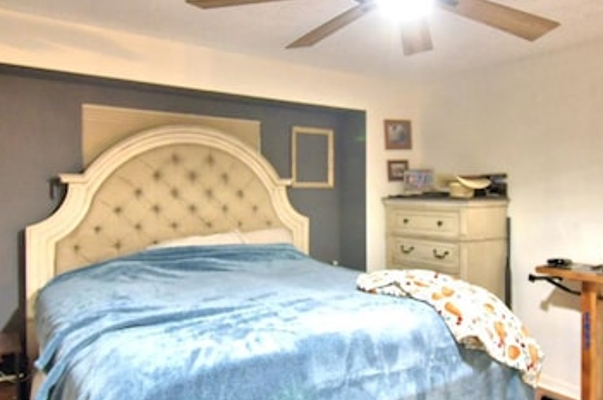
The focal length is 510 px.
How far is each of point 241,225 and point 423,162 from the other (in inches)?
64.4

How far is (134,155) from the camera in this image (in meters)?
3.27

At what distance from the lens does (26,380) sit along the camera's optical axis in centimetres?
282

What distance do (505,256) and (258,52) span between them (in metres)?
2.20

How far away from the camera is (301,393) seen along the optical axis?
1.60 m

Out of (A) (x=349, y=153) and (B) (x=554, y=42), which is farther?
(A) (x=349, y=153)

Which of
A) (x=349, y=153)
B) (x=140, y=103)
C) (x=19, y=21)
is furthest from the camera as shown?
(x=349, y=153)

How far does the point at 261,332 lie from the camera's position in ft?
5.64

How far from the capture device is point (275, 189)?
3.77 meters

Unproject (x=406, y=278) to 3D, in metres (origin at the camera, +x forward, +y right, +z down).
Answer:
(2.21, 0.46, 0.35)

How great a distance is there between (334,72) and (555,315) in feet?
7.52

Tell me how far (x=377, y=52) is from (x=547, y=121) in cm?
121

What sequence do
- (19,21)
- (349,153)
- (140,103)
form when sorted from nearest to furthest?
(19,21) → (140,103) → (349,153)

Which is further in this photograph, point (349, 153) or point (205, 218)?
point (349, 153)

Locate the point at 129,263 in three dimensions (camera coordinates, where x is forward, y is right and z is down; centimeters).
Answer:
(297, -94, 35)

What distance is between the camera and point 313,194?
413 cm

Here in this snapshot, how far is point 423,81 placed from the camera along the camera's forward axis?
13.5 ft

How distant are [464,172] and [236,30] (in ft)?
6.56

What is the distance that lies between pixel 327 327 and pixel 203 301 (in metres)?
0.62

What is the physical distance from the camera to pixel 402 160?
4.16 m

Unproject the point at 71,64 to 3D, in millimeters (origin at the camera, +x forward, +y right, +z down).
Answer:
(2904, -1229, -733)

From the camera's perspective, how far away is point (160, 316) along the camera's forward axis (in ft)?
6.09
